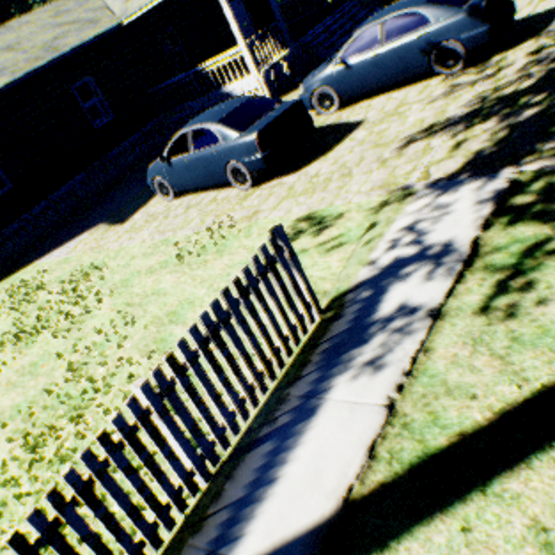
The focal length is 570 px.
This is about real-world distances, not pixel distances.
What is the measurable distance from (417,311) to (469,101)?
6.41 m

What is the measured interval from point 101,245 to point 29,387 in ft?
19.6

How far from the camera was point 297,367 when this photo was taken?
241 inches

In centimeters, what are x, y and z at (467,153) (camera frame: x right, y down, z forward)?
(277, -183, 913)

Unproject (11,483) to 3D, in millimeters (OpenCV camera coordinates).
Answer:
(-3295, 2549, 6506)

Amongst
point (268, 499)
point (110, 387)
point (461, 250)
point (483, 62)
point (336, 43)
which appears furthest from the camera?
point (336, 43)

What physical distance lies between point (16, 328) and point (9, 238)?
20.7ft

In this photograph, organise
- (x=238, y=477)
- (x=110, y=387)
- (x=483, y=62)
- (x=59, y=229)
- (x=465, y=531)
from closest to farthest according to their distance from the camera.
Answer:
(x=465, y=531) < (x=238, y=477) < (x=110, y=387) < (x=483, y=62) < (x=59, y=229)

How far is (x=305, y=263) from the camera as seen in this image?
330 inches

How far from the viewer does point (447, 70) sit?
42.6 feet

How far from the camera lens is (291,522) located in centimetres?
442

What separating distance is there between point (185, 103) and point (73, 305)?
12094 millimetres

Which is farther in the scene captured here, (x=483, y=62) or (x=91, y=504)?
(x=483, y=62)

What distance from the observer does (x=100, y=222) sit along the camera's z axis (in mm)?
16398

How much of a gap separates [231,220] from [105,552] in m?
7.81

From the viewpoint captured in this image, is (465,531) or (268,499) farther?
(268,499)

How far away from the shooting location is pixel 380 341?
5950mm

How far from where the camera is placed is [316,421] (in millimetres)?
5303

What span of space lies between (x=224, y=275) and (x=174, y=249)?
8.45 feet

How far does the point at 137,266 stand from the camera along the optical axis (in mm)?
11535

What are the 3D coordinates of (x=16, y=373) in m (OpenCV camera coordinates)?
(-4.68, 1.72, 9.54)

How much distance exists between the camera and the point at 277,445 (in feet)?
17.1
